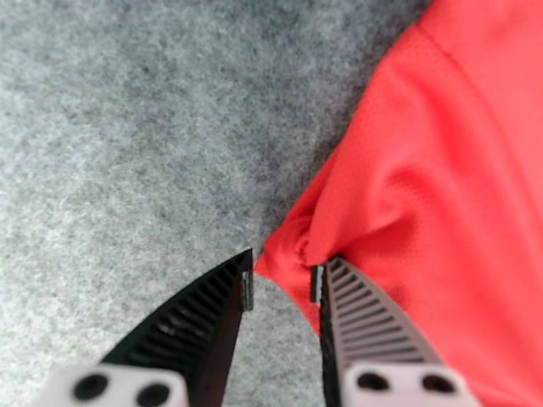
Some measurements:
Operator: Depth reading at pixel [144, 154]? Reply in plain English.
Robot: From the lens, pixel [144, 154] is about 4.3 inches away.
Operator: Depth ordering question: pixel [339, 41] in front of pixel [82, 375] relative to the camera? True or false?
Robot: false
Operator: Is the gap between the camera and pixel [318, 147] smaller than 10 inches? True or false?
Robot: true
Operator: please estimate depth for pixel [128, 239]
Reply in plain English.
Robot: The camera sees pixel [128, 239] at a depth of 4.7 inches.
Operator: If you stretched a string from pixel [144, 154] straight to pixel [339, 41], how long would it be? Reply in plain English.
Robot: distance from pixel [144, 154] to pixel [339, 41] is roughly 2.4 inches
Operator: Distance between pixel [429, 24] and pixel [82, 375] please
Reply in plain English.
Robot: The Euclidean distance from pixel [429, 24] to pixel [82, 375] measures 4.6 inches.
